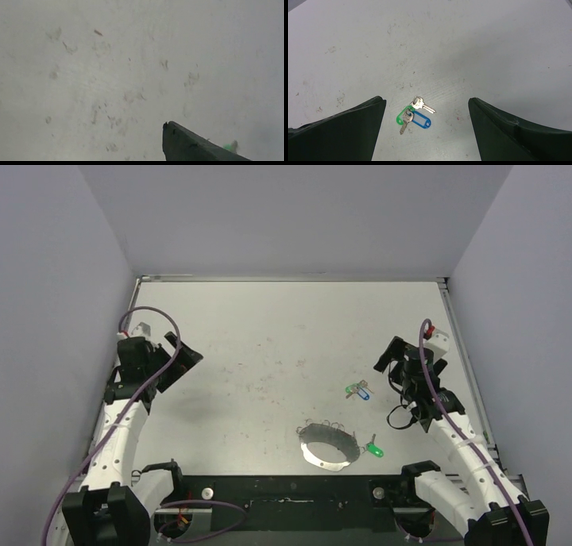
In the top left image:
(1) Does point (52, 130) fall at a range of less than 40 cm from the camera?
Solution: Yes.
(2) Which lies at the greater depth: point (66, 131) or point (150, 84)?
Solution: Point (150, 84) is further.
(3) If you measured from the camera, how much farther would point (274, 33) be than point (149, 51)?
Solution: Something like 26.2 cm.
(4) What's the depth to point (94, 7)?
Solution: That's 32.7 cm.
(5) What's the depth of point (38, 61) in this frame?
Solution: Maybe 28.4 cm.
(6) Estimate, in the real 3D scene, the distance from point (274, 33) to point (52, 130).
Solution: I'd say 52.1 cm.
